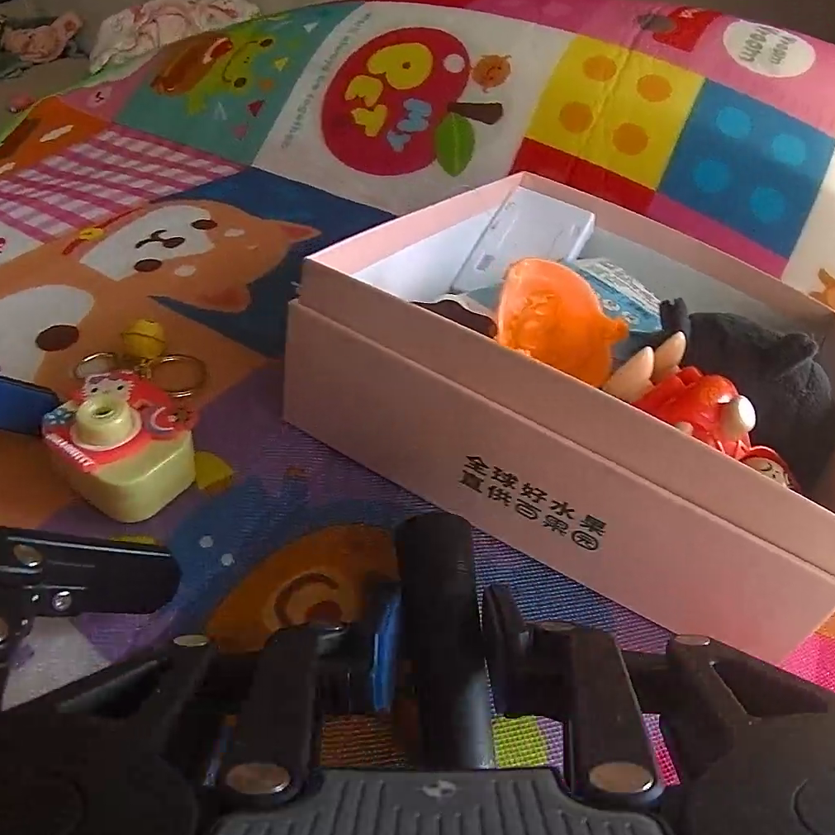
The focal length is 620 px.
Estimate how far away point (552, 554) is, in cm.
19.4
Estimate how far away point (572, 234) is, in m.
0.303
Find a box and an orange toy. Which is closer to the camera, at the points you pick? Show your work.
Box: at (552, 465), depth ~ 17.5 cm
Orange toy: at (552, 320), depth ~ 23.2 cm
Depths: 17.5 < 23.2
Closer: box
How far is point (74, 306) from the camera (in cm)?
26.4
